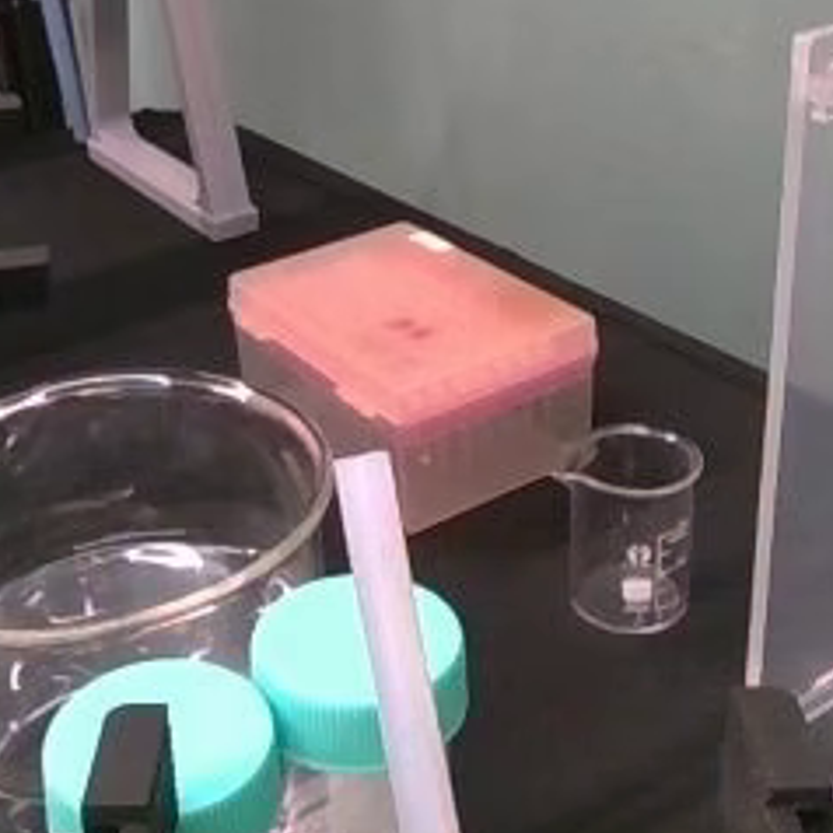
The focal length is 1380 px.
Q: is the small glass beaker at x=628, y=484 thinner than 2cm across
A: No
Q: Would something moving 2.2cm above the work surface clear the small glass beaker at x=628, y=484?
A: No
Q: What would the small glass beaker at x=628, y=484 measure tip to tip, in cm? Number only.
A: 6.1
